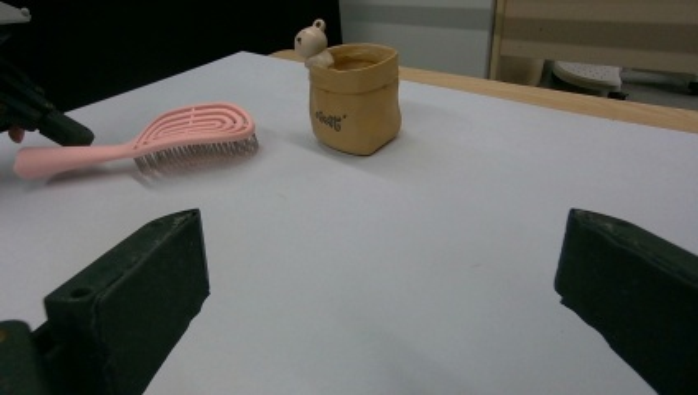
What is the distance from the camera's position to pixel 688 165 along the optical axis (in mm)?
254

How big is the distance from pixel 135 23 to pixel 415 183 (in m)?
1.120

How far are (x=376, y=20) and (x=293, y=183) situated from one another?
1544mm

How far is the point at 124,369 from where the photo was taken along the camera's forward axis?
0.203ft

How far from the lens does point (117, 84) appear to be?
3.407 ft

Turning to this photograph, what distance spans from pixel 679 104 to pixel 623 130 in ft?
5.488

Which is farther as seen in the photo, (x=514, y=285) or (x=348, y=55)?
(x=348, y=55)

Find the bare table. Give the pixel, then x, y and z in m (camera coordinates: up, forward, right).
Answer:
(387, 272), at (-0.044, 0.209, 0.023)

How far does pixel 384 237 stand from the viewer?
232mm

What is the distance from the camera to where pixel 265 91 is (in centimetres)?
48.3

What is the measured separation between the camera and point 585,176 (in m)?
0.257

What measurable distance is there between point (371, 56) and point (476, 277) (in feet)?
0.715

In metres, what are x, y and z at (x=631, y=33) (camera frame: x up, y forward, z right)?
(0.506, 1.099, 0.876)

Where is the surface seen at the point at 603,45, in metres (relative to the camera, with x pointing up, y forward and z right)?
(0.495, 1.157, 0.832)

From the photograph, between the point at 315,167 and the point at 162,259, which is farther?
the point at 315,167

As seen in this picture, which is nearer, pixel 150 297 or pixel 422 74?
pixel 150 297

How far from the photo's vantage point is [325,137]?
0.322 m

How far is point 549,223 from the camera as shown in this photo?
0.225 m
